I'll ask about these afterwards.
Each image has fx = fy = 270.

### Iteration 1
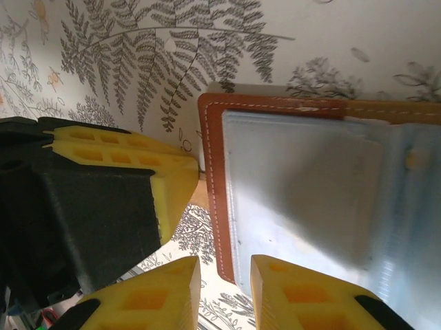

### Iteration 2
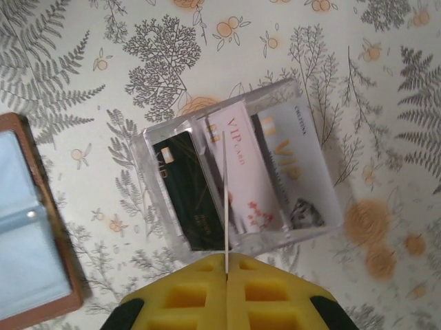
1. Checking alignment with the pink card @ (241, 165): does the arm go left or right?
Right.
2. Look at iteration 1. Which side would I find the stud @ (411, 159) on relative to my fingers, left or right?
Right.
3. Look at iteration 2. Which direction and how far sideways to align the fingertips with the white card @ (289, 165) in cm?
4.4cm right.
